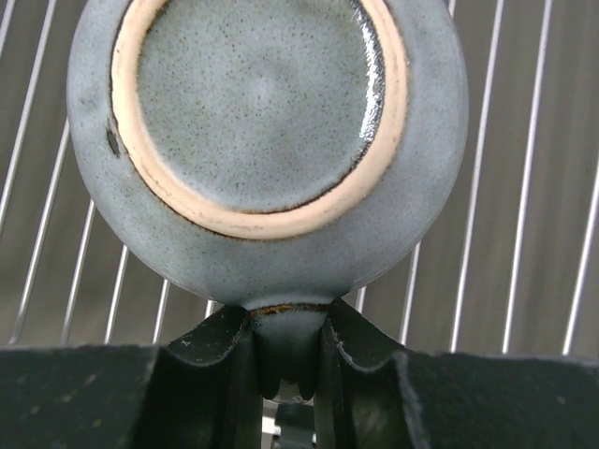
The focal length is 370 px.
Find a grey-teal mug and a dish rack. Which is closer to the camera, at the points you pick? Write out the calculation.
Grey-teal mug: pixel (269, 145), depth ≈ 8.3 cm
Dish rack: pixel (498, 280), depth ≈ 21.2 cm
Depths: 8.3 < 21.2
Closer to the camera: grey-teal mug
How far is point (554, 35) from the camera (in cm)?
22.5
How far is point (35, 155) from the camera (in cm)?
22.1
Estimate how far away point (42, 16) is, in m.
0.225
